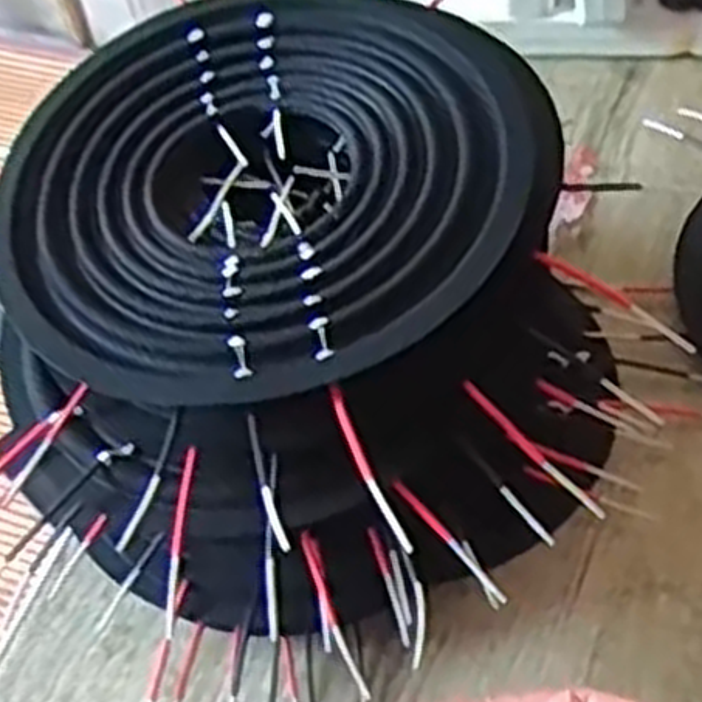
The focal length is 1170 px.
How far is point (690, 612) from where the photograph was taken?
43.8 centimetres

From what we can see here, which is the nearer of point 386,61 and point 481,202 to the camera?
point 481,202

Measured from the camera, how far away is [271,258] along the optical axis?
38.1 centimetres

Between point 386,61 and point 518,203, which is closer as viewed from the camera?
point 518,203

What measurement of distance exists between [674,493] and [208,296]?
0.701ft

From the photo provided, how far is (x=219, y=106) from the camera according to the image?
1.384 feet

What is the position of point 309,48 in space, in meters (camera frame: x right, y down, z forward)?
(-0.015, -0.108, 0.428)

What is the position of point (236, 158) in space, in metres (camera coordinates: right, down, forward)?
(-0.039, -0.066, 0.411)

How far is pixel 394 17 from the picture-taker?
0.435m

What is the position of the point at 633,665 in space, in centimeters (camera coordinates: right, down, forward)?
(10.4, 11.6, 42.6)

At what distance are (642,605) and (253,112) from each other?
0.765ft

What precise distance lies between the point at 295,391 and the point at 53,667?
178 millimetres

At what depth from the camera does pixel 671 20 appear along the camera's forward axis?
611mm

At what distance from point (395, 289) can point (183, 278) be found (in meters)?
0.070

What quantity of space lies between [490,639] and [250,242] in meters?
0.176

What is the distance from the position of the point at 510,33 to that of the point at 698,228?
0.154 m

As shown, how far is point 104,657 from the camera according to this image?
450mm

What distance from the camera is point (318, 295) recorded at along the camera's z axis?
36.5 cm

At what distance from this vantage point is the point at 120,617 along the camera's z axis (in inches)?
17.98

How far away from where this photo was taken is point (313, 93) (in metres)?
0.417
